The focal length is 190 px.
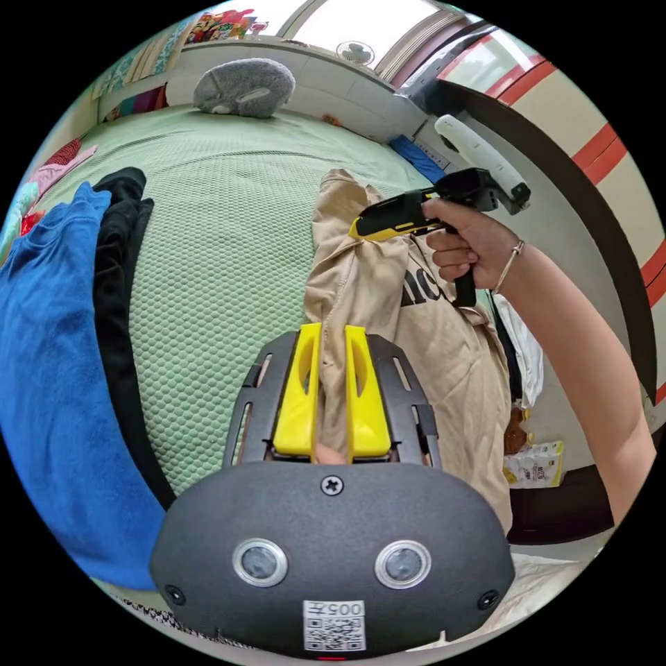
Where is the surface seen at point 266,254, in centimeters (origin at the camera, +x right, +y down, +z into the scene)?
(-8.5, -9.8, 21.0)

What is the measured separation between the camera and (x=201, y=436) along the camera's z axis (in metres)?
0.127

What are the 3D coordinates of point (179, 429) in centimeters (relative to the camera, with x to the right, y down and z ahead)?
(-13.1, 7.6, 11.9)

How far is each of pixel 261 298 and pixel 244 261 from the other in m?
0.051

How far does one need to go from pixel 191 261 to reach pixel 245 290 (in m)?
0.072

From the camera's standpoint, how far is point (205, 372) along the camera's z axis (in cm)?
14.4

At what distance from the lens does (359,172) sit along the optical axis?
18.58 inches

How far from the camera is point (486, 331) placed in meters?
0.367

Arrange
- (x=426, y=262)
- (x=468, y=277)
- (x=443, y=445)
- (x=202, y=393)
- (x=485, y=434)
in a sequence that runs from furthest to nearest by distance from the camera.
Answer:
(x=426, y=262) > (x=485, y=434) > (x=443, y=445) > (x=468, y=277) > (x=202, y=393)

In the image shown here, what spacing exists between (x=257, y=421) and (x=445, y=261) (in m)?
0.220

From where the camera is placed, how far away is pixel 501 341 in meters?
0.415

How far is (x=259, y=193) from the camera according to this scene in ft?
0.787

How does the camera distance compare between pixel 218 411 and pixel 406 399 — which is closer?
pixel 406 399

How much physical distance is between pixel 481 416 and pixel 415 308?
0.233m

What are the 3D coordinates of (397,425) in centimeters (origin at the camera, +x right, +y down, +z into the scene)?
(2.4, 3.5, 6.9)

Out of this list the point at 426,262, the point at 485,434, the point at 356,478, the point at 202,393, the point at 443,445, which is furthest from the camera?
the point at 426,262

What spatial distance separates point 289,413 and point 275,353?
1.35 inches

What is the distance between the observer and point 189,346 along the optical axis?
0.470 feet

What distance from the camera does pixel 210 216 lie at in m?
0.191

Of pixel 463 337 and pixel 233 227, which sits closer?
pixel 233 227

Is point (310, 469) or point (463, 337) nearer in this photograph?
point (310, 469)

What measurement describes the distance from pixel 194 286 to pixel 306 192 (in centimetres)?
25.7

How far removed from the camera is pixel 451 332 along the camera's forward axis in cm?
31.8
